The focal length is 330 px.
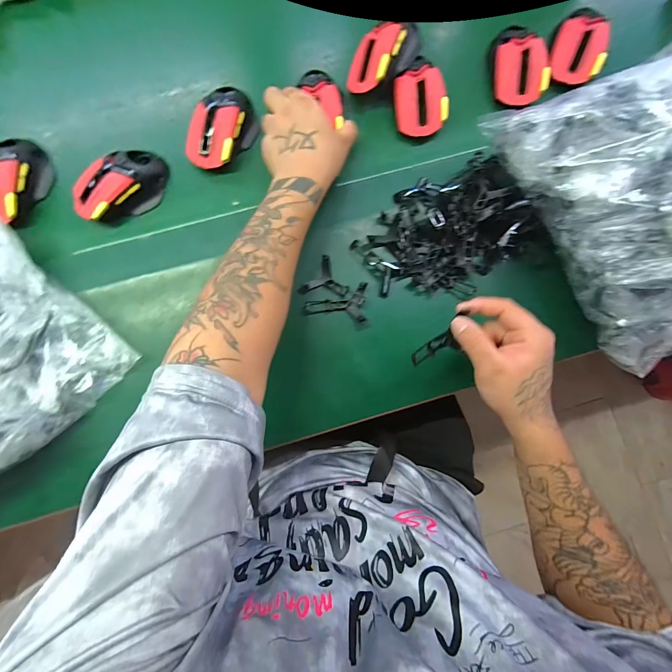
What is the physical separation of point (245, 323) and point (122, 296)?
235mm

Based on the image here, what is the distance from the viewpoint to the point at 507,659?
0.209 m

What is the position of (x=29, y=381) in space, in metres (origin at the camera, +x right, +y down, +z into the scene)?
(-0.348, 0.052, 0.372)

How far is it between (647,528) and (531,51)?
1.363 m

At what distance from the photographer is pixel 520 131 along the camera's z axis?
0.354 meters

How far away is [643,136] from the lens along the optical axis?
29.7 centimetres

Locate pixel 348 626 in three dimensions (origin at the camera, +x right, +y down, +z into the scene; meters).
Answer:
(0.009, 0.200, 0.226)

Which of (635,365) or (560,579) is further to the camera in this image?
(635,365)

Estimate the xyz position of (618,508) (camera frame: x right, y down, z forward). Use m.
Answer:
(0.928, 0.566, 1.078)

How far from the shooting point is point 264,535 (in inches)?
13.23

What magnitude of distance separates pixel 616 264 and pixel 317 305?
32.1 centimetres

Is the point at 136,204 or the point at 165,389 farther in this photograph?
the point at 136,204

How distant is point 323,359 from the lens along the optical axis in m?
0.413

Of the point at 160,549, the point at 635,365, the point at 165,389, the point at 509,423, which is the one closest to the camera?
the point at 160,549

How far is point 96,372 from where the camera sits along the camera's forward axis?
393 mm

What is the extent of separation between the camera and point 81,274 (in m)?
0.428

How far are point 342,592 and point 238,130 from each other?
19.66 inches

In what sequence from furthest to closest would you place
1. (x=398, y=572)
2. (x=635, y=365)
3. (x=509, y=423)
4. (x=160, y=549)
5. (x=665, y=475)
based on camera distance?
(x=665, y=475)
(x=635, y=365)
(x=509, y=423)
(x=398, y=572)
(x=160, y=549)

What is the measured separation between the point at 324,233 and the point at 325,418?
233 millimetres

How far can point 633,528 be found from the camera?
105.3cm

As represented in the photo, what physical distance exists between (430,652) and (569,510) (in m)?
0.190

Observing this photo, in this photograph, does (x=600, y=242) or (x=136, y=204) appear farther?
(x=136, y=204)

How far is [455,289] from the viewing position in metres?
0.424
